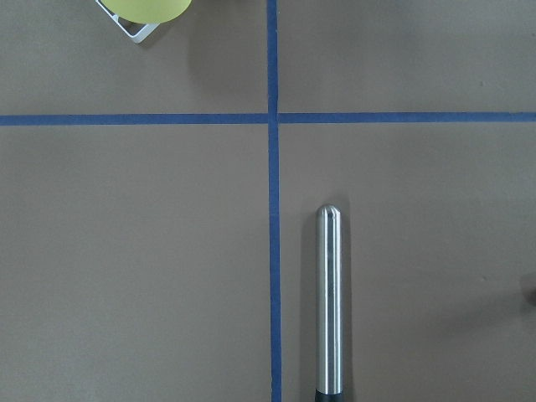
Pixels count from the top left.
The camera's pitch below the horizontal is 88°.
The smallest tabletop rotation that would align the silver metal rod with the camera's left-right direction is 90°.
